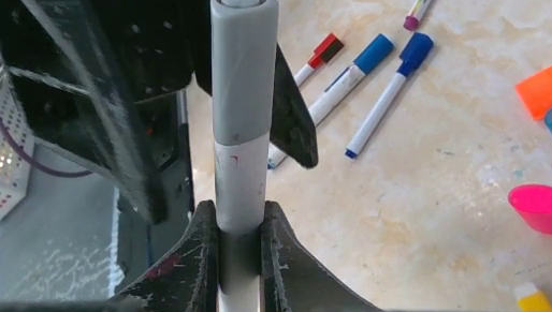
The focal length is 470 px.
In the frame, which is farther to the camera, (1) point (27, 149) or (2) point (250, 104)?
(1) point (27, 149)

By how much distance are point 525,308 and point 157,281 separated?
206 millimetres

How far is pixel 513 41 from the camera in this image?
30.3 centimetres

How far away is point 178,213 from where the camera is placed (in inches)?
18.28

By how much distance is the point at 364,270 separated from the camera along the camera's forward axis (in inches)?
12.02

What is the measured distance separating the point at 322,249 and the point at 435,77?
14.5cm

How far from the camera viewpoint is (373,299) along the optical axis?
292mm

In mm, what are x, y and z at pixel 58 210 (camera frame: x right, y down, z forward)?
(-312, 78, 653)

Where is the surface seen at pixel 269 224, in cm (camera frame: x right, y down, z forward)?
(-0.2, 1.7, 11.9)

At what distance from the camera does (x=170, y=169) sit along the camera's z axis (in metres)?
0.511

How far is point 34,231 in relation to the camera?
0.683 metres

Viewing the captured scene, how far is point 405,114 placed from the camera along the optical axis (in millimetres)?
336

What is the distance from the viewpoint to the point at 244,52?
0.087 m

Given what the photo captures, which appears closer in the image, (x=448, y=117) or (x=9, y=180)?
(x=448, y=117)

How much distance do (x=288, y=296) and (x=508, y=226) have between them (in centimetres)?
22.1

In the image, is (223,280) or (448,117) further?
(448,117)

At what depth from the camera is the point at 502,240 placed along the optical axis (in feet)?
0.844

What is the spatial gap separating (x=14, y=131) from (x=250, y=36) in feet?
2.889

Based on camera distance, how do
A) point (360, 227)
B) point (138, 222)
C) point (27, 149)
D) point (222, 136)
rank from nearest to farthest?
1. point (222, 136)
2. point (360, 227)
3. point (138, 222)
4. point (27, 149)

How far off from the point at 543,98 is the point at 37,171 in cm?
76.5

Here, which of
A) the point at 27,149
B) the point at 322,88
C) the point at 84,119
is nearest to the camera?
the point at 84,119

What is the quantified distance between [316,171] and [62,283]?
374mm

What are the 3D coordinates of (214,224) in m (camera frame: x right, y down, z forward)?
(-0.016, 0.018, 0.120)
